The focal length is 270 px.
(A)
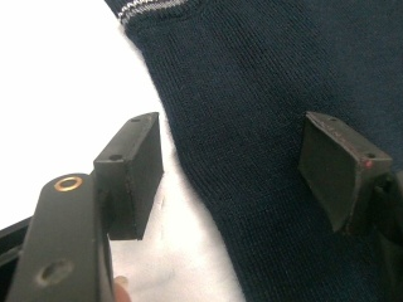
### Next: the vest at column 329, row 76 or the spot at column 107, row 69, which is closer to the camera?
the vest at column 329, row 76

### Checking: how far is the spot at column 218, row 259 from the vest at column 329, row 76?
3.7 inches

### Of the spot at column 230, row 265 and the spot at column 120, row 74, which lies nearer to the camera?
the spot at column 230, row 265

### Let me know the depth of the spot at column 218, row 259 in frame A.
4.3 inches

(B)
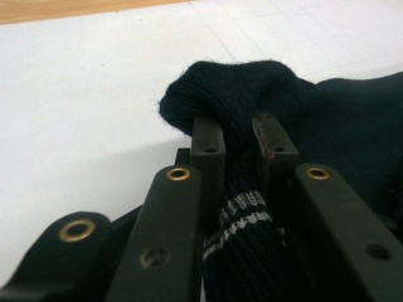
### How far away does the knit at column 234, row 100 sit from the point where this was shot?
4.7 inches

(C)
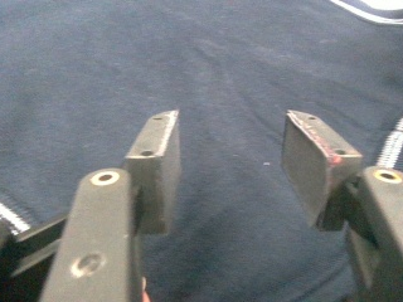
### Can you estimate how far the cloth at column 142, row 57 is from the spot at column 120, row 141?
3.4 inches

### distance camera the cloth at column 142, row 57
8.6 inches

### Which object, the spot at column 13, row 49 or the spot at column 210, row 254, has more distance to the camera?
the spot at column 13, row 49

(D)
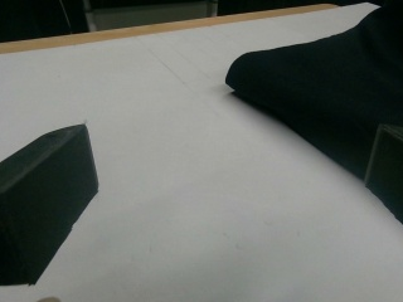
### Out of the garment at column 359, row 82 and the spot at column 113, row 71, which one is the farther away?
the spot at column 113, row 71

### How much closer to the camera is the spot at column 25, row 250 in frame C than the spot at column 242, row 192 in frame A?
1.7 inches

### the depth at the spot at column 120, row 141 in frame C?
6.6 inches

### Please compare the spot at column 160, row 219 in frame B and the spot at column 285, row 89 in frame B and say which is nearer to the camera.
the spot at column 160, row 219 in frame B

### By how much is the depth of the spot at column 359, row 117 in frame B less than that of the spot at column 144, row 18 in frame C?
2.6 inches

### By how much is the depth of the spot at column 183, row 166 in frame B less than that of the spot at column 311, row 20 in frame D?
15.5 inches

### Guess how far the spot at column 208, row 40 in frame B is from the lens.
10.3 inches

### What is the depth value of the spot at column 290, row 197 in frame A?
4.3 inches

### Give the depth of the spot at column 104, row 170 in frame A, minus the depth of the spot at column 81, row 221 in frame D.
-3.2 inches

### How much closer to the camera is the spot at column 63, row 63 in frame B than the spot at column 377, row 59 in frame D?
2.3 inches

